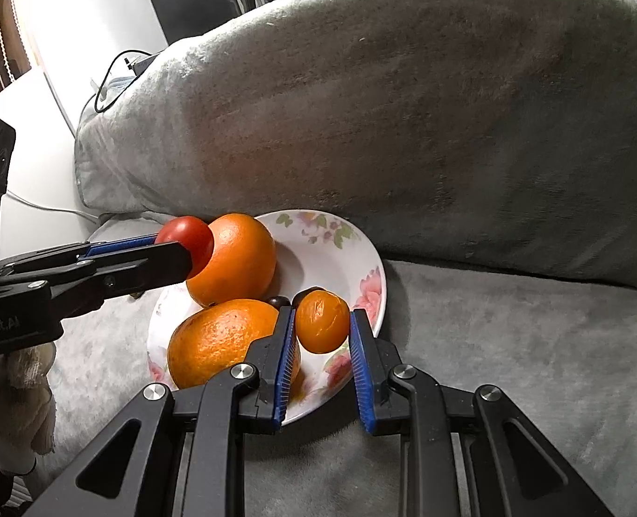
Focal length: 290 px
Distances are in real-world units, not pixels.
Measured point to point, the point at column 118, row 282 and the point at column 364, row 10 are 167 mm apart.
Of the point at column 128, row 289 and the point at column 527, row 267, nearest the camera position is the point at column 128, row 289.
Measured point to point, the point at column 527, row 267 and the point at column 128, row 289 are 233 mm apart.
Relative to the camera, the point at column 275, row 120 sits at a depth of 172 mm.
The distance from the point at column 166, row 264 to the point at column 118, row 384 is 184 mm.
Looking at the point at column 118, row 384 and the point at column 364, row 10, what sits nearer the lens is the point at column 364, row 10.
